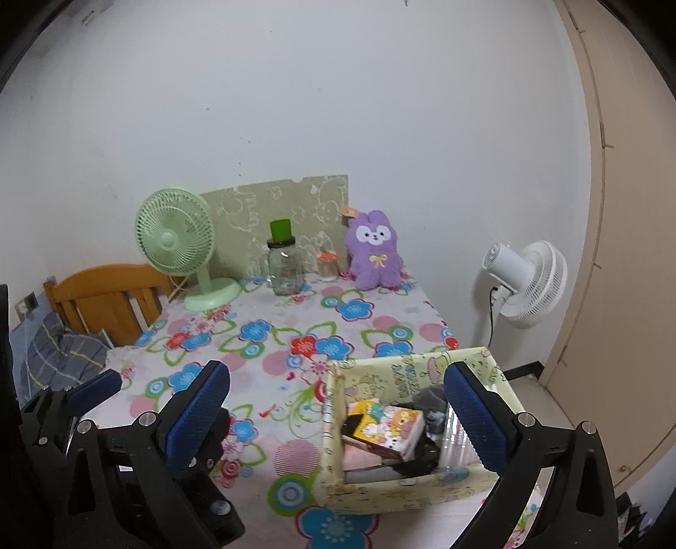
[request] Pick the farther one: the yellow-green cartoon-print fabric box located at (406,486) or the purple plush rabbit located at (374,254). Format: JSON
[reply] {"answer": "purple plush rabbit"}
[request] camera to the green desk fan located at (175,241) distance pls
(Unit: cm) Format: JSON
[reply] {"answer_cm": 49.0}
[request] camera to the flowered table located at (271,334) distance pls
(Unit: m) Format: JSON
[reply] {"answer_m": 0.510}
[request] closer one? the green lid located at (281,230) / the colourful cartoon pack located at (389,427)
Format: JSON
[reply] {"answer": "colourful cartoon pack"}
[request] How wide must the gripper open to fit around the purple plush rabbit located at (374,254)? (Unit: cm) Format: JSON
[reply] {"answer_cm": 12.7}
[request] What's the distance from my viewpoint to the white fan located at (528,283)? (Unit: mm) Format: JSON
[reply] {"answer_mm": 611}
